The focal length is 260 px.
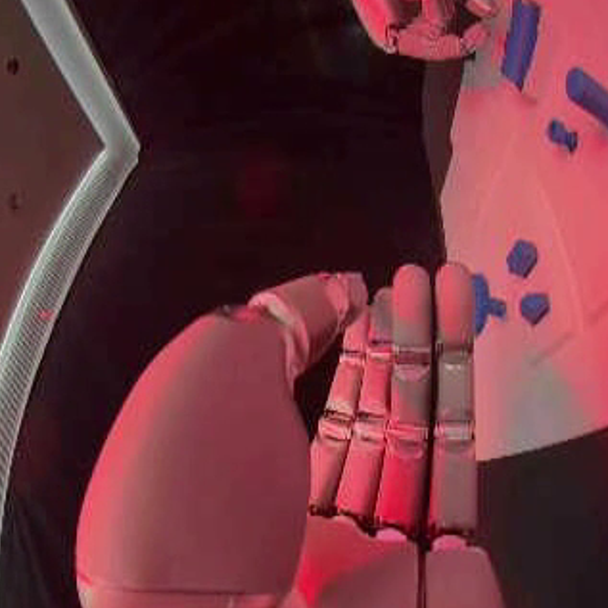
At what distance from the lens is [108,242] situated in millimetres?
1249

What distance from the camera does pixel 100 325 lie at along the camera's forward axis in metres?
1.002

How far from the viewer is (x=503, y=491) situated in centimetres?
16.6

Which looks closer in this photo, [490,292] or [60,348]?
[490,292]

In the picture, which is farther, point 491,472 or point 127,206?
point 127,206

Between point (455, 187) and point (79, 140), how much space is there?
6.540ft

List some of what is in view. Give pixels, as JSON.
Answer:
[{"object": "board", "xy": [584, 284]}]

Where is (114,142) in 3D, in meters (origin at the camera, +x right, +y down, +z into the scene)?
(-1.305, -0.992, 1.461)

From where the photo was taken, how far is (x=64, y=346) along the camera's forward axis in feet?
3.389

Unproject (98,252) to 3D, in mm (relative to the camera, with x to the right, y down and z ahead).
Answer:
(-1194, -298, 1247)

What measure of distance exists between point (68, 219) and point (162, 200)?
0.713 meters

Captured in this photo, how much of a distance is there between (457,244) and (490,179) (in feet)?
0.367

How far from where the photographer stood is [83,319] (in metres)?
1.057

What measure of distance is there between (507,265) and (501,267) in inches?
0.48

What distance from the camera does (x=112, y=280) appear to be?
1.094m

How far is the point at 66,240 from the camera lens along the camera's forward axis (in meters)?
1.191

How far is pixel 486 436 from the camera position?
0.680 ft
